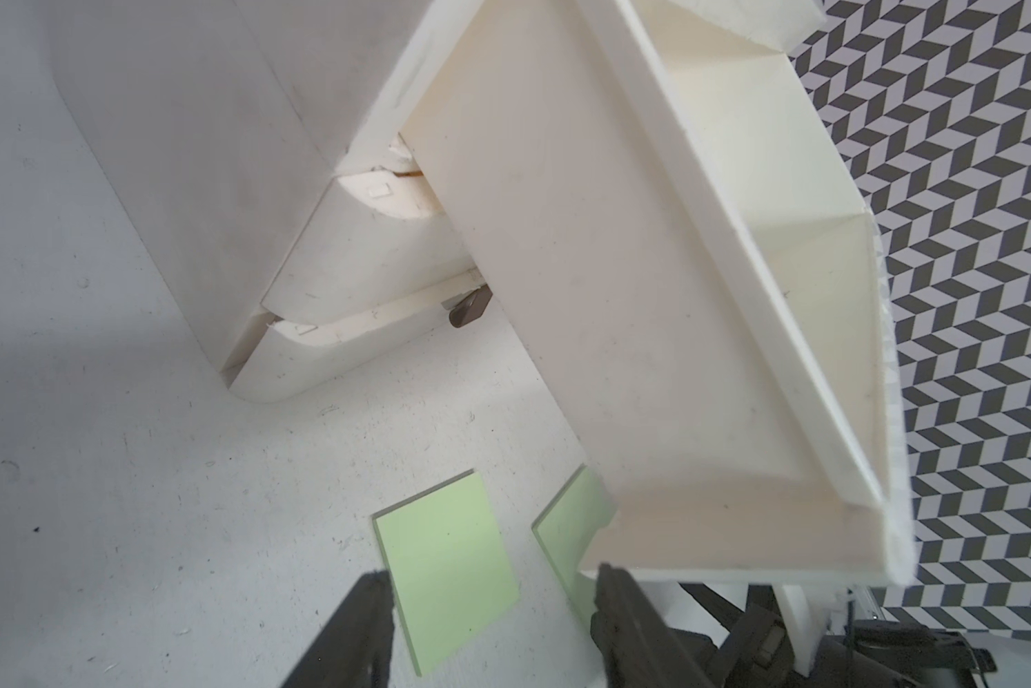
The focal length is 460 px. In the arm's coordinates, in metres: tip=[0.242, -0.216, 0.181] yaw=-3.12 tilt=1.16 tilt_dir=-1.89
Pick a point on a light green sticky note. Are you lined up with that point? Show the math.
Light green sticky note: pixel (438, 534)
Spot straight below the gripper: (245, 607)
Offset right in the image ≈ 0.102 m
Offset up in the image ≈ 0.038 m
Image right, in the arm's axes = (cos(yaw), sin(yaw)) = (cos(-3.12), sin(-3.12)) = (-1.000, -0.022)
Image up, in the arm's axes = (-sin(yaw), cos(yaw)) = (0.022, -1.000)
Move = offset right × image right + offset up × image up = 0.102 × (-1.000, -0.022) + 0.038 × (0.022, -1.000) = (-0.101, -0.040) m
New position = tip + move = (0.242, -0.216) + (-0.101, -0.040) = (0.141, -0.256) m
Length of the move = √((-0.101)² + (-0.040)²) = 0.109 m
Lined up (within 0.02 m)? 0.109 ≥ 0.02, so no
